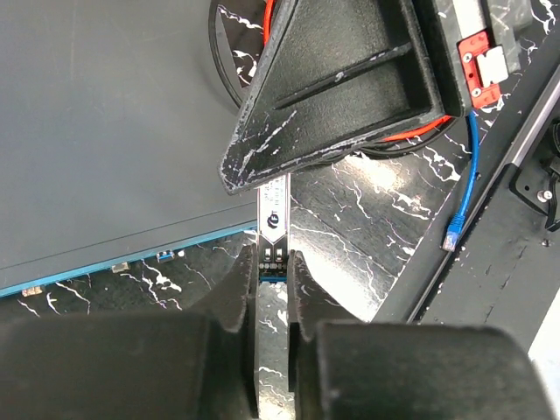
Operator: Give me the range from the camera to the plug at pixel <274, 219>.
Options: 28.4 cm | 13.7 cm
Robot: 13.7 cm
Operator: Give me the range from the camera to the spot at pixel <90, 83>.
Options: 30.6 cm | 55.8 cm
Robot: 30.6 cm
Operator: Give me the range from the camera to the spot at pixel <307, 270>.
Options: 11.4 cm | 19.5 cm
Robot: 11.4 cm
Operator: Give me the range from the camera to the spot at pixel <90, 294>.
Options: 31.9 cm | 68.7 cm
Robot: 31.9 cm
Operator: Give me the range from the camera to the spot at pixel <277, 268>.
Options: 14.1 cm | 7.0 cm | 56.3 cm | 28.1 cm
Robot: 14.1 cm
